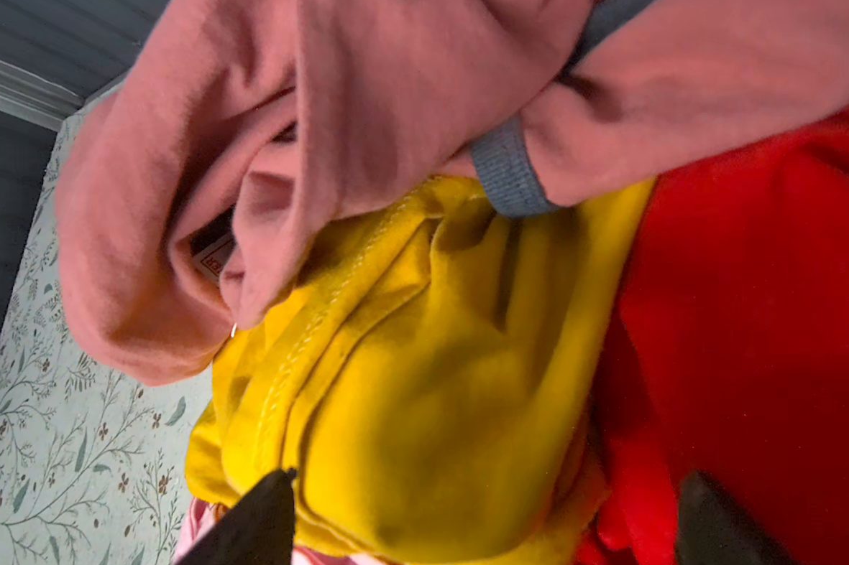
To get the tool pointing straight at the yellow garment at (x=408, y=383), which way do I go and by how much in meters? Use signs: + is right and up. (-0.017, +0.008)
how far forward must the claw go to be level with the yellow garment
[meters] 0.021
